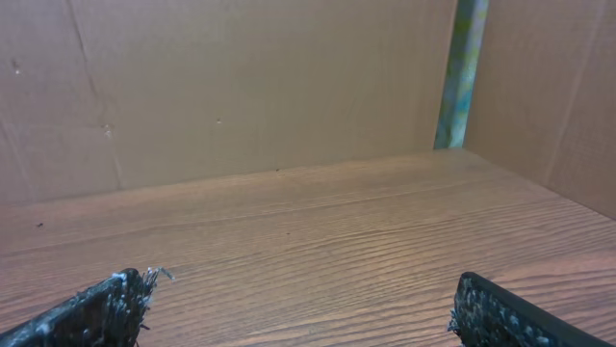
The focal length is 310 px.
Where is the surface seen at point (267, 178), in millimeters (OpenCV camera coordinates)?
(-74, 13, 609)

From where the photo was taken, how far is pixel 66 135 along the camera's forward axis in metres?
0.531

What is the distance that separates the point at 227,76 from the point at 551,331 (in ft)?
1.857

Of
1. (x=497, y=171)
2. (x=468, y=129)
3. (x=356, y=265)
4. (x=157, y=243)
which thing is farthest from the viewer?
(x=468, y=129)

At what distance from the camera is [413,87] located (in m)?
0.649

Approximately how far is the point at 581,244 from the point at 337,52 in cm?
47.0

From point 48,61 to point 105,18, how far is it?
112mm

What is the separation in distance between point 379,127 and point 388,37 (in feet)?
0.587

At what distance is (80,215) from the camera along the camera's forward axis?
50.6 centimetres

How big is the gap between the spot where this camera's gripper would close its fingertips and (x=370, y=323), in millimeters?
244

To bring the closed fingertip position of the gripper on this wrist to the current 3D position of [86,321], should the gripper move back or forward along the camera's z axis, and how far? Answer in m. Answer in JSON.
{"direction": "back", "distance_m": 0.026}

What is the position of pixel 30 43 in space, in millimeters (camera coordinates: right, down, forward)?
(-420, -196, 473)

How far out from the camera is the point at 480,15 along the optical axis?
616 millimetres

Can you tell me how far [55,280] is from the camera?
371 millimetres

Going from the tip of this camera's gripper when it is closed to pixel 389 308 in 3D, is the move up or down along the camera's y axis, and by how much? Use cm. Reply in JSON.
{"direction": "down", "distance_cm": 10.4}

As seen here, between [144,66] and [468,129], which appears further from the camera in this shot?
[468,129]

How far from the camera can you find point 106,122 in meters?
0.539

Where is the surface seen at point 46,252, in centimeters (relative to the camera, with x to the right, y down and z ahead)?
(-35.1, 10.8, 42.0)

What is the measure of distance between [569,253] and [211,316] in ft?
1.417

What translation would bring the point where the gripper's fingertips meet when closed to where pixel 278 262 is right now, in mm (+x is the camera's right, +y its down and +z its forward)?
(-33, 77, 293)

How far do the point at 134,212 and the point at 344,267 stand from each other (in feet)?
1.163

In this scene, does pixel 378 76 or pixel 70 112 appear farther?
pixel 378 76

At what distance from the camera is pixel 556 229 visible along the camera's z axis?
1.401ft

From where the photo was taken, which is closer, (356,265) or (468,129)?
(356,265)

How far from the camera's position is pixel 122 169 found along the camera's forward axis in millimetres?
574

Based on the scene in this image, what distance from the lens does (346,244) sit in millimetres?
415

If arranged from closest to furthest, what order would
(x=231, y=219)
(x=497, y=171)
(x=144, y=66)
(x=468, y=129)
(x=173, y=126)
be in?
1. (x=231, y=219)
2. (x=144, y=66)
3. (x=173, y=126)
4. (x=497, y=171)
5. (x=468, y=129)
